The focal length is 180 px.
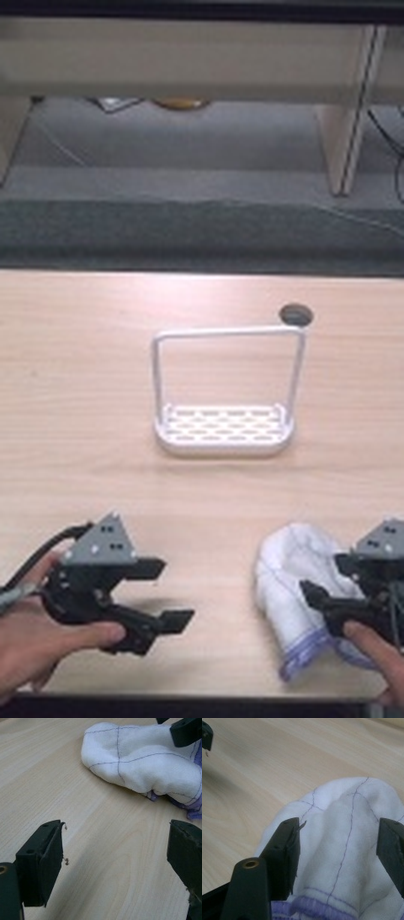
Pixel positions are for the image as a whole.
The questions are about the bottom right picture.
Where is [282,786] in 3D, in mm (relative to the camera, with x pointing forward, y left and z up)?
(201, 22, 35)

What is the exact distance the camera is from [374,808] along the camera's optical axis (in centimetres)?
12.3

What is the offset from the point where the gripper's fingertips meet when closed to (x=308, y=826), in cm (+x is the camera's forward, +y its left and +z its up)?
(0.2, 1.7, 0.2)

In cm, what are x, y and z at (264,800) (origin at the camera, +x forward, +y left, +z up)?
(19.7, 3.9, 2.0)

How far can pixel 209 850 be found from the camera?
18.2 cm

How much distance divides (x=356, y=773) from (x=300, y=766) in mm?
63

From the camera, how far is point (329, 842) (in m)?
0.088

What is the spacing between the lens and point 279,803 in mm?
192

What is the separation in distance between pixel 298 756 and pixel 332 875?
171 mm

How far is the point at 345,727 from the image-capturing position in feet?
0.738

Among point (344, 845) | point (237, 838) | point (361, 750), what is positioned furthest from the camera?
point (361, 750)

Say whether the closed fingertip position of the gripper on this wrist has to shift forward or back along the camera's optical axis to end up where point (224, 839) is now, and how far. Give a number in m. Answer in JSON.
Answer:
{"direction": "forward", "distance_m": 0.074}

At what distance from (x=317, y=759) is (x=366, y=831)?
0.454 ft

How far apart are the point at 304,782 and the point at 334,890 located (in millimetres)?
142

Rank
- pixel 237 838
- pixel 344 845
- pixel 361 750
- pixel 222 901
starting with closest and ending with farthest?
pixel 222 901 → pixel 344 845 → pixel 237 838 → pixel 361 750

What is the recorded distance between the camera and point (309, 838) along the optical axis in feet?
0.339

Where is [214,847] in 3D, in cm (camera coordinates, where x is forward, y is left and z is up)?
(18.3, 8.3, -2.7)

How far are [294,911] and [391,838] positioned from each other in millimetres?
53

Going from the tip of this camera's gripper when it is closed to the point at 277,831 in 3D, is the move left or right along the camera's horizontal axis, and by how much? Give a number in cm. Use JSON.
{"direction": "left", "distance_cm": 3.2}

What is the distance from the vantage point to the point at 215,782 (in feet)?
0.725

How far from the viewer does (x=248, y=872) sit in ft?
0.206

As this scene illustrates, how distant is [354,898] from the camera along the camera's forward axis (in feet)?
0.243

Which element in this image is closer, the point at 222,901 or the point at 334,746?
the point at 222,901

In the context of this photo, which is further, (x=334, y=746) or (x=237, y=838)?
(x=334, y=746)

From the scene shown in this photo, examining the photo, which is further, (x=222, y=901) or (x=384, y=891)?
(x=384, y=891)

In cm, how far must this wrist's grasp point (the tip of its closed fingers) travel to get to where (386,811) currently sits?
4.0

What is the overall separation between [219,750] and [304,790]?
132 mm
